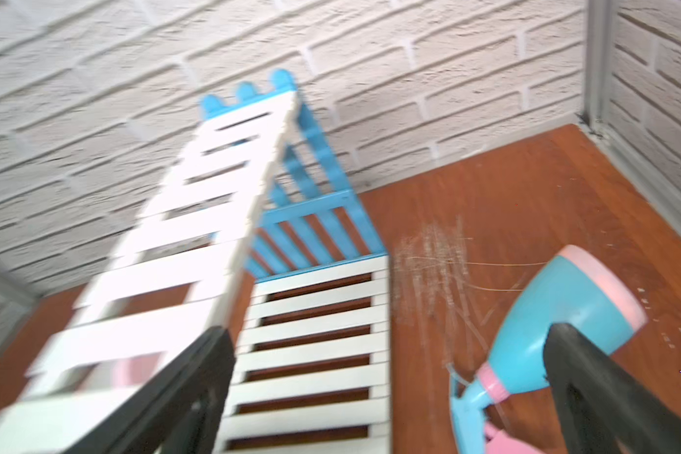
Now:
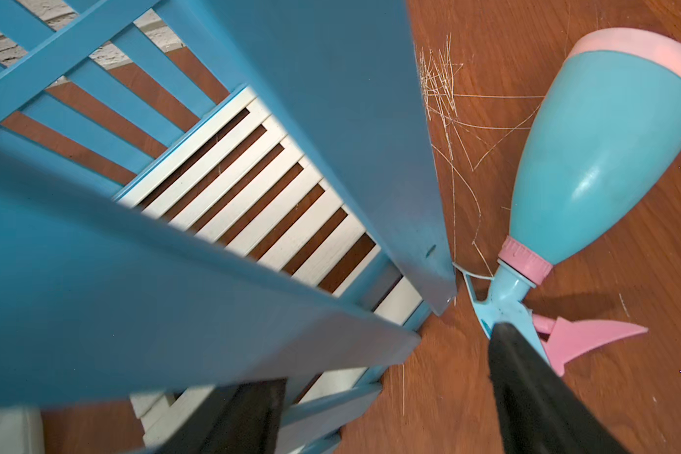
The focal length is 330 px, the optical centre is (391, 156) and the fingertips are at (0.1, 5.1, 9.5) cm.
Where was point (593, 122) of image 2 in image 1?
[550, 307]
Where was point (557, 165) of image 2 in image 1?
[523, 329]
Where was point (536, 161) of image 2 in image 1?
[513, 321]
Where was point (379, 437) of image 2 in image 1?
out of view
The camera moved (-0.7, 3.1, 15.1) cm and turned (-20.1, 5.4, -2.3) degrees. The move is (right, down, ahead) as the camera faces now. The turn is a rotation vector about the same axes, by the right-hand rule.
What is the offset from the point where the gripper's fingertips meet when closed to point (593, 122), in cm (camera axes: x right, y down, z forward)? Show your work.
In image 1: (550, 307)
Lens distortion: small
With the camera's turn undone = (550, 307) rotated by (20.1, -5.4, 2.3) degrees = (498, 184)
Disparity in x = 498 - 593 = -95 px
Pixels from centre = 498 - 391 = 107 px
Depth = (focal length × move right - pixels from centre × move ahead) / disparity = (330 × (-0.7) - 107 × 15.1) / (-95) = (-231 - 1615.7) / (-95) = -1846.7 / (-95) = 19.4 cm
Right of the camera = (x - centre x) × depth / focal length = (593 - 391) × 19.4 / 330 = 11.9 cm
Down from the camera = (y - centre y) × depth / focal length = (122 - 156) × 19.4 / 330 = -2.0 cm
Offset = (right, down, depth) - fingertips = (11.9, -2.0, 19.4) - (0.1, 5.1, 9.5) = (11.8, -7.1, 9.9) cm
Is that point where the fingertips would close? no
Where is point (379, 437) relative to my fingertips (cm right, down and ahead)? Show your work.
In image 1: out of view, so can't triangulate
Depth by eye ≈ 21.0 cm
Right of the camera ≈ -0.7 cm
Down from the camera ≈ 16.7 cm
Offset = (right, down, depth) - fingertips = (-0.7, 16.7, 21.0) - (0.1, 5.1, 9.5) = (-0.8, 11.6, 11.5) cm
Is that point where the fingertips would close? no
